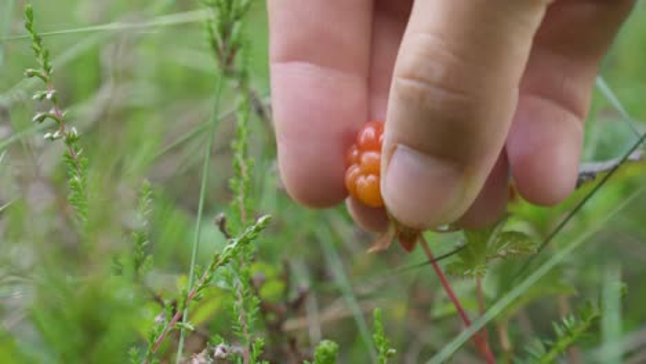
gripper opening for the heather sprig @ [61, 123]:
6 millimetres
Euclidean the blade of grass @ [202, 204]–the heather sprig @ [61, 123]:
31 millimetres
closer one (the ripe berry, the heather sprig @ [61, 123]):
the heather sprig
